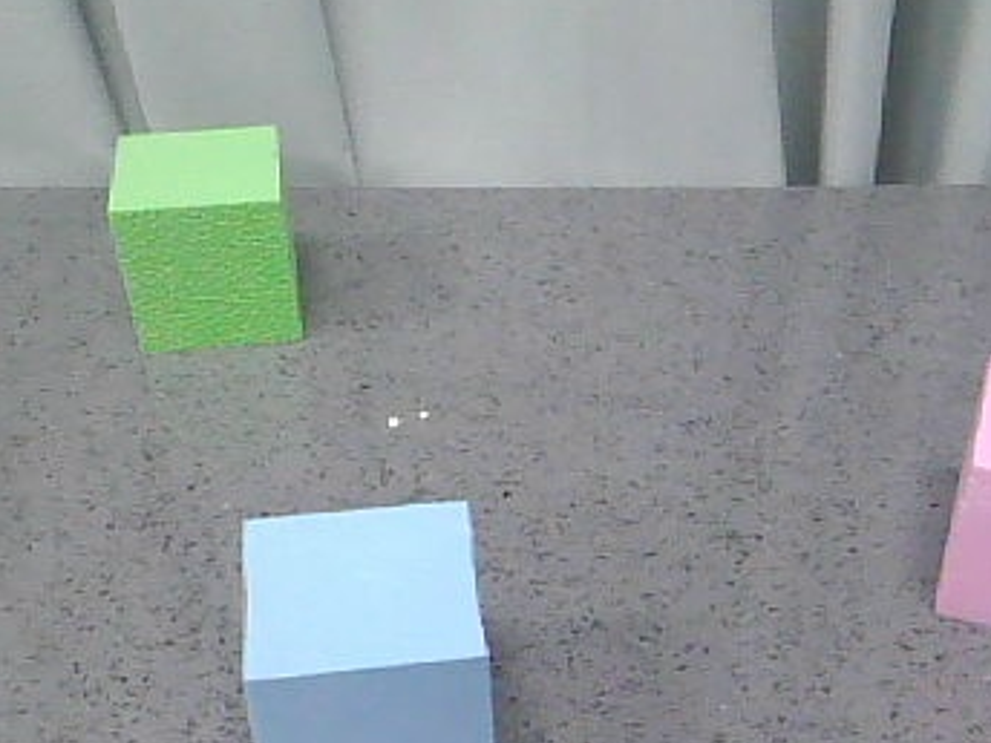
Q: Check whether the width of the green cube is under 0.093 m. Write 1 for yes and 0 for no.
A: 1
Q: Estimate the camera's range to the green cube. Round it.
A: 0.51 m
